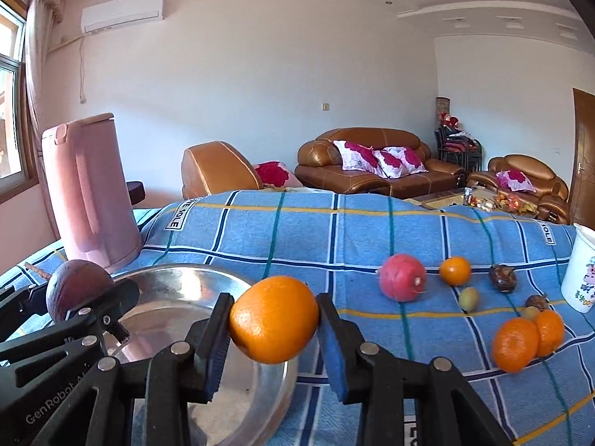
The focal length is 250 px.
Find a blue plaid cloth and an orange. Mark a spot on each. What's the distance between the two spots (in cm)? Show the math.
Blue plaid cloth: at (310, 232), depth ≈ 32.4 cm
Orange: at (273, 318), depth ≈ 9.2 cm
Gap across the image ≈ 6.1 cm
Depth gap = 32.4 − 9.2 = 23.2 cm
Distance = √(gap across the image² + depth gap²) = √(6.1² + 23.2²) = 24.0 cm
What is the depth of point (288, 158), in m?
2.594
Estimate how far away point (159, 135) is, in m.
2.015
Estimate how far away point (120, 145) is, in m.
1.894
